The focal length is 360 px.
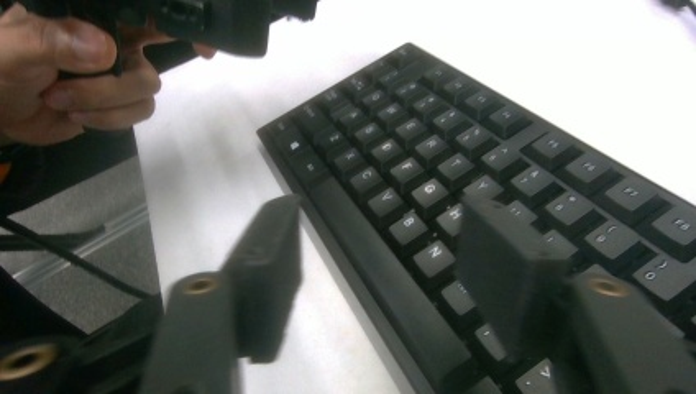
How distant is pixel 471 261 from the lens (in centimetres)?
9.2

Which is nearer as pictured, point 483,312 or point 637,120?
point 483,312

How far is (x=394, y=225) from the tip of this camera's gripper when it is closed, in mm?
51

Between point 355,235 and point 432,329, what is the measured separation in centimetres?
5.4

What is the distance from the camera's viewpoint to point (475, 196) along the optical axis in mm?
160

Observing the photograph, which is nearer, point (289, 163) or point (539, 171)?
point (539, 171)

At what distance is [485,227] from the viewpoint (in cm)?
8.5

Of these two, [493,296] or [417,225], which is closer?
[493,296]

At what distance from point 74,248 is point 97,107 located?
3.910 feet

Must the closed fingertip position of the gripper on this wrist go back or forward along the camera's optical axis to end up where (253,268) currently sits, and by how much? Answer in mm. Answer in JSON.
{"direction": "back", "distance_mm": 46}

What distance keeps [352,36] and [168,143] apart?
18.0 cm

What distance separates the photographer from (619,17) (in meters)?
0.246

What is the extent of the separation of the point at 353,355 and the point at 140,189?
130.4 cm

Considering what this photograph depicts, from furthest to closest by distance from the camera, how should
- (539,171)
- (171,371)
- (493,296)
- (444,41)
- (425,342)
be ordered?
(444,41)
(539,171)
(425,342)
(493,296)
(171,371)

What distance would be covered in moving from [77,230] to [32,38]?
1.289 meters

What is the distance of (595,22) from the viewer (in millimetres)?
250

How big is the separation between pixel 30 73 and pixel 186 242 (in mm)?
113

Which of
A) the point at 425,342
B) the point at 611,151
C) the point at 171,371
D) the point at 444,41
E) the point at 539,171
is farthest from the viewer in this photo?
the point at 444,41

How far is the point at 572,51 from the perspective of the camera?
0.777 ft

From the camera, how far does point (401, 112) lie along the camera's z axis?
206 mm

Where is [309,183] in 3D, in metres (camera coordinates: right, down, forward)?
(-0.021, -0.008, 0.196)

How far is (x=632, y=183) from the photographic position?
0.471 ft

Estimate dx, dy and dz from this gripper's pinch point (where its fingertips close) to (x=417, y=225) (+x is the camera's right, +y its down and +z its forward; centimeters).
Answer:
(2.2, 0.6, 4.6)

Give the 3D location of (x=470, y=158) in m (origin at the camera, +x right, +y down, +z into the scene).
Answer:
(0.061, -0.019, 0.177)

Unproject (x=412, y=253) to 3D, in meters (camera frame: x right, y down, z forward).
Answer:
(0.029, 0.025, 0.156)

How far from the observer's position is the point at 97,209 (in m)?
1.231

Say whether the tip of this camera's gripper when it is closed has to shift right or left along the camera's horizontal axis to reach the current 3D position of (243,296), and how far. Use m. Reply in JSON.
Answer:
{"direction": "left", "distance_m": 0.028}
